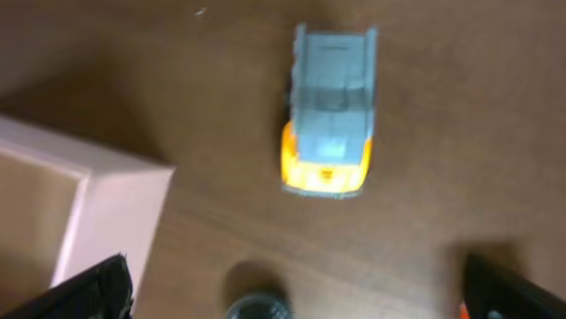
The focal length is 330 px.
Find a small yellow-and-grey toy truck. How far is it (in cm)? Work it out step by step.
Location: (328, 125)
Opposite edges: (290, 107), (374, 115)
Apparent size = √((374 − 290)² + (115 − 107)²) = 84 px
Real size ≈ 4.8 cm
Depth = focal length × real size / apparent size = 330 × 4.8 / 84 = 18.9 cm
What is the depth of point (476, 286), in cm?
8.7
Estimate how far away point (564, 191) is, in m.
0.25
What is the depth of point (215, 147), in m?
0.26
